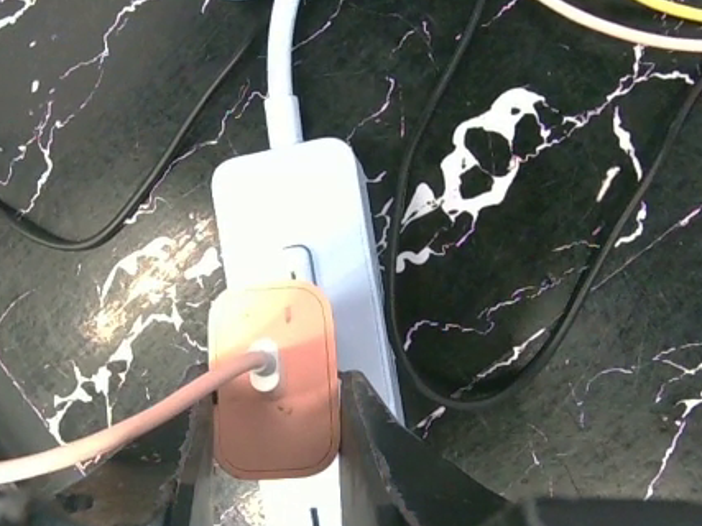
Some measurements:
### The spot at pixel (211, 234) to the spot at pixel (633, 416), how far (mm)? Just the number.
145

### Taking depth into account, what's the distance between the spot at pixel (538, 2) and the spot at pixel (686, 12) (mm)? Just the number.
40

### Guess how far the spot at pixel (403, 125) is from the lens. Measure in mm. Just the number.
209

